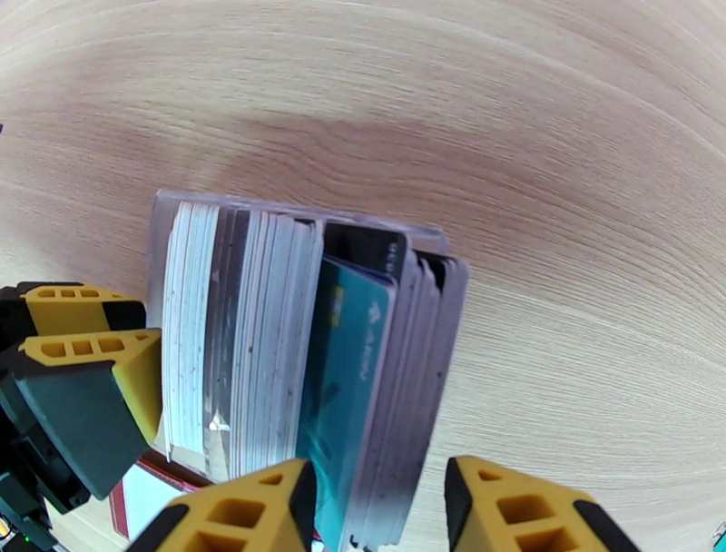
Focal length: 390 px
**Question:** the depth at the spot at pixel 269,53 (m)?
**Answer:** 0.150

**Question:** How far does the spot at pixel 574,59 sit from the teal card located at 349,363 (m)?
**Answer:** 0.175

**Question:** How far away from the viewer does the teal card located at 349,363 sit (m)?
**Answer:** 0.091

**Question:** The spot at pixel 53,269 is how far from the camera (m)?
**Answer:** 0.169

